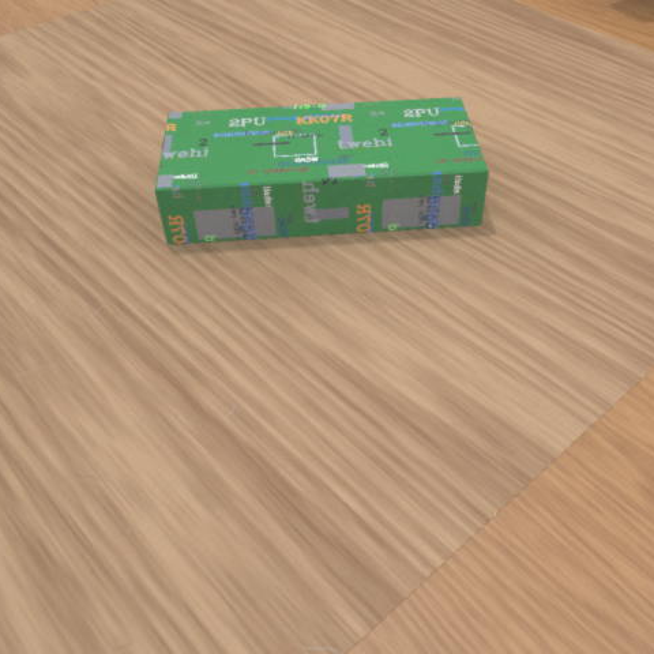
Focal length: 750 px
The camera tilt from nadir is 45 deg.
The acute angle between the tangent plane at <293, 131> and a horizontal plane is 0 deg.
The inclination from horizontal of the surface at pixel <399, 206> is 90 deg.
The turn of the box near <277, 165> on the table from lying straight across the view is 3 deg.
